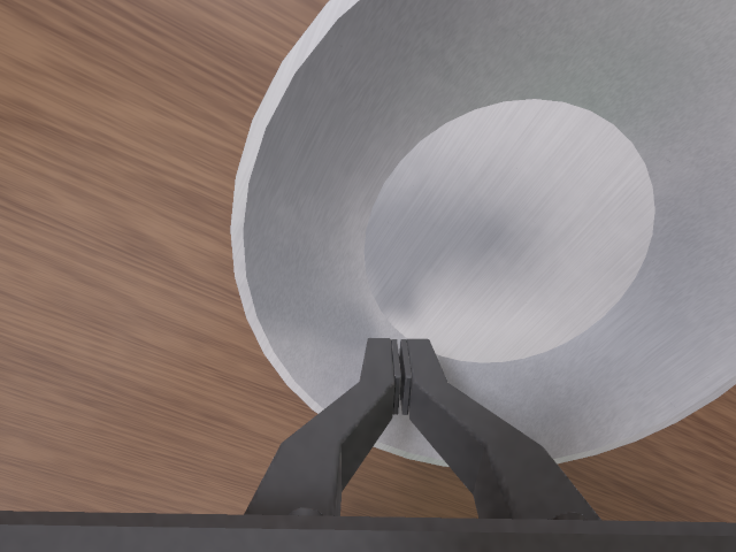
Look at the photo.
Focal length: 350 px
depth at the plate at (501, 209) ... 4 inches
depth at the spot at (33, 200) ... 4 inches
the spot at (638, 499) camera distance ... 6 inches
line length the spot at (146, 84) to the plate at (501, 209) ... 4 inches
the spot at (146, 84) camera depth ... 4 inches
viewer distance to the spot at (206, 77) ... 4 inches
